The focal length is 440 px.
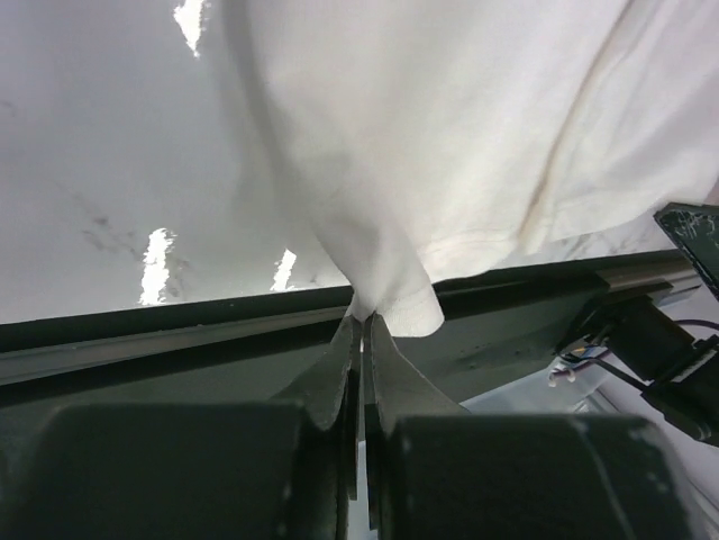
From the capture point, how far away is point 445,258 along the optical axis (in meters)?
0.198

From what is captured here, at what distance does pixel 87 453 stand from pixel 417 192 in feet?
0.481

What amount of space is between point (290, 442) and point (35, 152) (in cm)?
9.4

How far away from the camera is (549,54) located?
0.151 m

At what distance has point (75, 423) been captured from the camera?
0.108 feet

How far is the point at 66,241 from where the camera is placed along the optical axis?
10.7 centimetres

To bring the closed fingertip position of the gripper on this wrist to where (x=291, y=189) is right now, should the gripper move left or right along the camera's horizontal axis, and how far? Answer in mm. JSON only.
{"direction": "left", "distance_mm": 21}

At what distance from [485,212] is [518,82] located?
0.185 feet

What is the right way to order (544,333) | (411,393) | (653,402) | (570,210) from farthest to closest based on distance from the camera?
(653,402) → (544,333) → (570,210) → (411,393)

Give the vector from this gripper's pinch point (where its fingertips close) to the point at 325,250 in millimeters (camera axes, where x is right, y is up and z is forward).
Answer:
(-12, 26, 2)

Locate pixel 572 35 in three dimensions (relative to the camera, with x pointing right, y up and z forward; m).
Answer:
(0.071, 0.082, 0.150)

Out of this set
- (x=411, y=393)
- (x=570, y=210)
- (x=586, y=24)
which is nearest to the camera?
(x=411, y=393)

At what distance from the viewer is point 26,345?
12.5 cm

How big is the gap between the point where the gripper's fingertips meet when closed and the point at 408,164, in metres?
0.059

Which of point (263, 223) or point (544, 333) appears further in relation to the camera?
point (544, 333)

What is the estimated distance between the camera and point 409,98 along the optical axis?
137 millimetres

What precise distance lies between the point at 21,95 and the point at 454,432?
3.94 inches

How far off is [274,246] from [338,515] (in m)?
0.096

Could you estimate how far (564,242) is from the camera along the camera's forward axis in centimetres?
26.9

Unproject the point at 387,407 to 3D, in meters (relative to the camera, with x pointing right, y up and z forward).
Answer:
(0.004, -0.023, 0.075)

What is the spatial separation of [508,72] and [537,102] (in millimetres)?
24

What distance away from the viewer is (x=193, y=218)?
0.402ft

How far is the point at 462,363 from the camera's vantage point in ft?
1.025

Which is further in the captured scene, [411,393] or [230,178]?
[230,178]

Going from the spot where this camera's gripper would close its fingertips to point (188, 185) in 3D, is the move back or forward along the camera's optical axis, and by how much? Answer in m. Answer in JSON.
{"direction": "back", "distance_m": 0.034}

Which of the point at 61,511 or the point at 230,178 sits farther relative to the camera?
the point at 230,178

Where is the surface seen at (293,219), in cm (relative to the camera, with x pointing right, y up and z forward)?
(-2.3, 1.7, 14.2)
